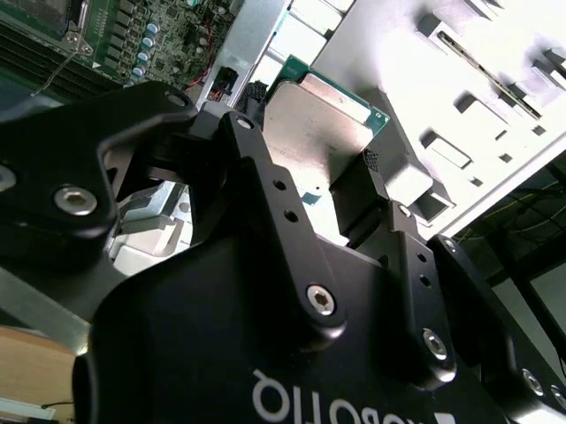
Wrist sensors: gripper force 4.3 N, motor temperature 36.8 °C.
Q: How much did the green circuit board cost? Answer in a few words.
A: I can't tell from the photo.
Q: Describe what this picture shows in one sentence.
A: A black robotic gripper with metal screws holds a flat, silver-topped part with a green edge, with a circuit board and a pale metal panel with slots behind it.
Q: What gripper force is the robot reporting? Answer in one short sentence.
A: The gripper force is 4.3 N.
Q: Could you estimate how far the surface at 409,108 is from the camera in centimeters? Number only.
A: 34.7
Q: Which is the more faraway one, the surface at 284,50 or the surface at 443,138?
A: surface at 443,138
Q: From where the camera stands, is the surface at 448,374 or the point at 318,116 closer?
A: surface at 448,374
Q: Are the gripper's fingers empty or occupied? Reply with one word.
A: Occupied
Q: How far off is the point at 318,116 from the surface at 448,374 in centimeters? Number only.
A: 10.5
